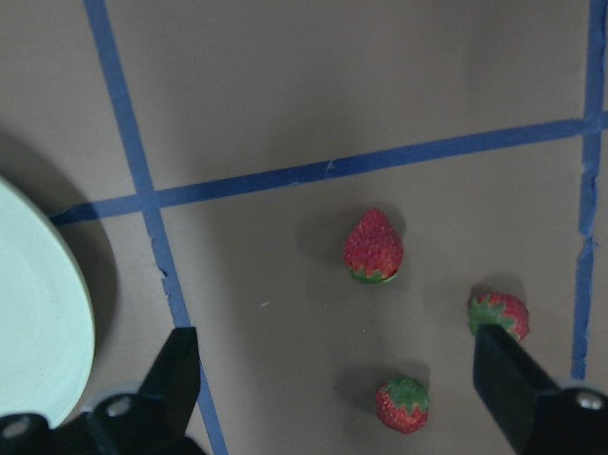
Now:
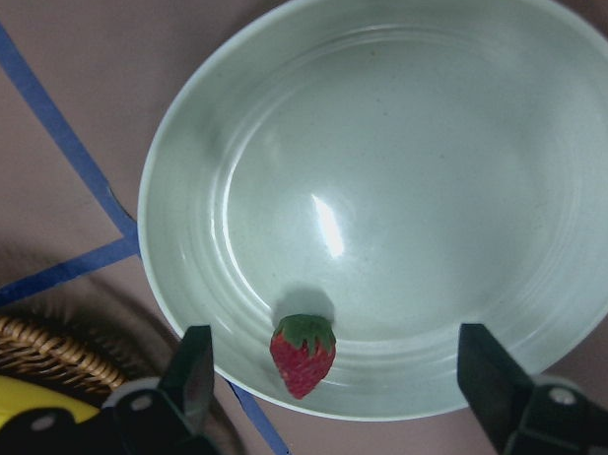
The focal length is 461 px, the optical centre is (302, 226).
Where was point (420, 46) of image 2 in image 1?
out of view
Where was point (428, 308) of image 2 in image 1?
out of view
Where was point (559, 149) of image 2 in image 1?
[42, 260]
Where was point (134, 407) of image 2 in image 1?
on the gripper
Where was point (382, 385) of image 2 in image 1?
out of view
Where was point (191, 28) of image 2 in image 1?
out of view
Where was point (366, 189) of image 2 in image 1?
out of view
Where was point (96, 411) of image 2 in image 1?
on the gripper
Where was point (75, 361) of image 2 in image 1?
out of view
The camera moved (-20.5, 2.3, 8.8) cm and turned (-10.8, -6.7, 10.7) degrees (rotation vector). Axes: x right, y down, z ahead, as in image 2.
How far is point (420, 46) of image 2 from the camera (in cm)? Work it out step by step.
Same point in image 1: out of view, so can't triangulate
Estimated depth ≈ 15.5 cm
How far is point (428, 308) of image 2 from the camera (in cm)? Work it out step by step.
Same point in image 1: out of view, so can't triangulate
Estimated depth ≈ 21.9 cm
